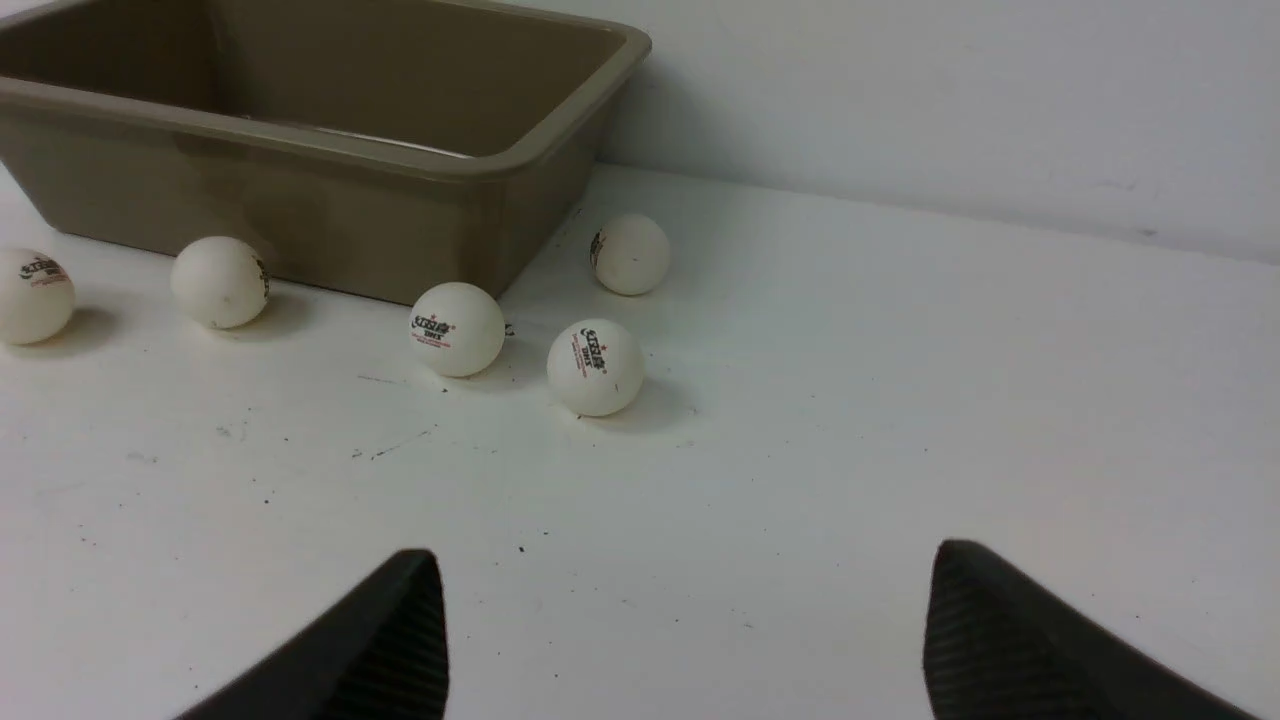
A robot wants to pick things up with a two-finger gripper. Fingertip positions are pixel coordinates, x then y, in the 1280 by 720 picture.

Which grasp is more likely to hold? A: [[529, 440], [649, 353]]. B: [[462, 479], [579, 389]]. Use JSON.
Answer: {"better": "A", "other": "finger_hits_object"}

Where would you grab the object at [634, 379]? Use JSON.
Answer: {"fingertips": [[534, 413], [655, 377]]}

